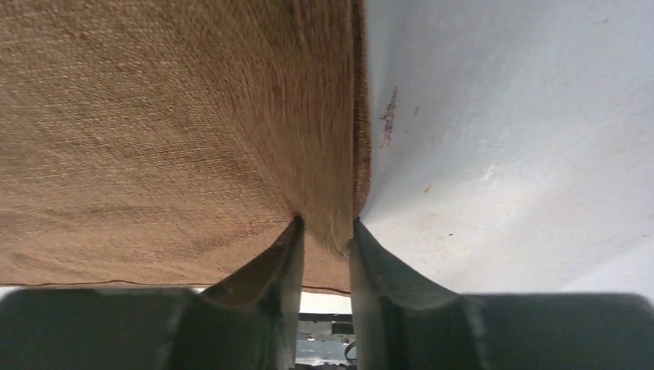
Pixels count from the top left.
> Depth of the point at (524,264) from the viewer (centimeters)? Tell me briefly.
The point at (524,264) sits 18.8 centimeters from the camera.
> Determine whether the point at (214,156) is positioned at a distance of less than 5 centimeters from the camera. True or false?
false
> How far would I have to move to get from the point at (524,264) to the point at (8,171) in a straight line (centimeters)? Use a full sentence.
The segment joining the point at (524,264) and the point at (8,171) has a length of 24.1 centimeters.
